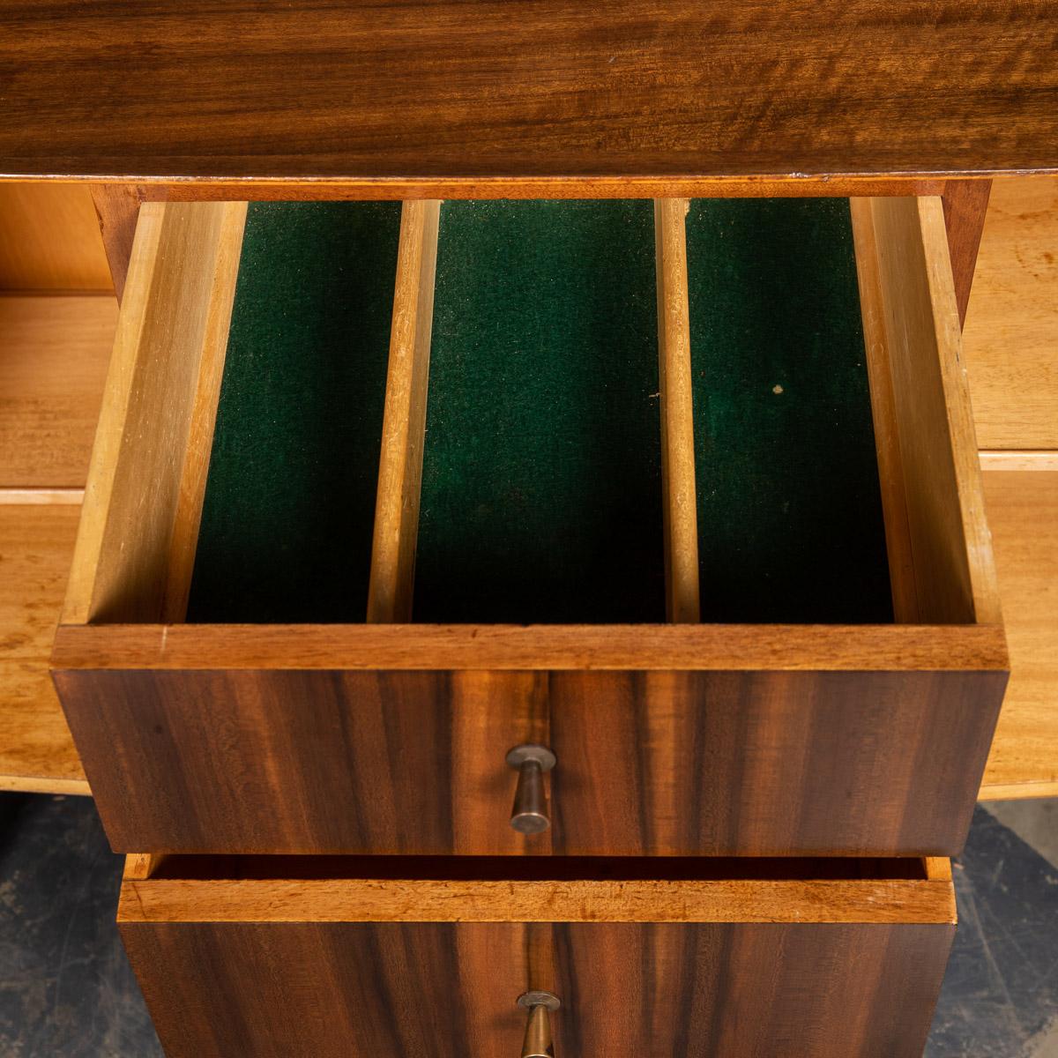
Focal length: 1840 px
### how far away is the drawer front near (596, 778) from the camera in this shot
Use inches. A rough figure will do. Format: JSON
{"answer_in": 33}

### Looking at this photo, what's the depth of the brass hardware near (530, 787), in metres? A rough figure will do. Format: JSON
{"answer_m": 0.81}

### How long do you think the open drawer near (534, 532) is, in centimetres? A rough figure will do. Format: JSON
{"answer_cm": 46}

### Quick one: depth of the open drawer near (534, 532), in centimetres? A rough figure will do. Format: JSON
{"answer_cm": 95}

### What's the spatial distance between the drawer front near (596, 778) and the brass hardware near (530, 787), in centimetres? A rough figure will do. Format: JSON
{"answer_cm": 4}

